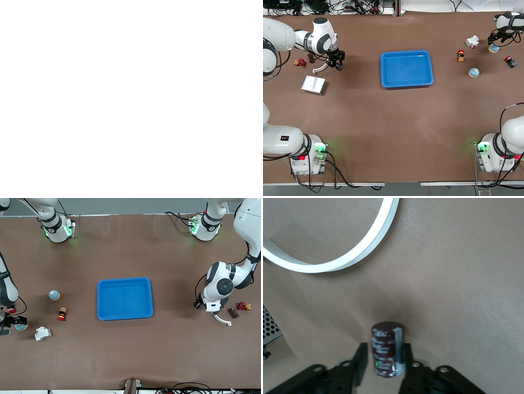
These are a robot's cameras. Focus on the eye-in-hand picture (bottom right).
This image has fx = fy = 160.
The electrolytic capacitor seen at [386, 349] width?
Maybe 0.029 m.
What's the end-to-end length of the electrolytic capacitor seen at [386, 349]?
around 0.052 m
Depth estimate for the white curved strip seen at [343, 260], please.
It's roughly 0.136 m from the lens.
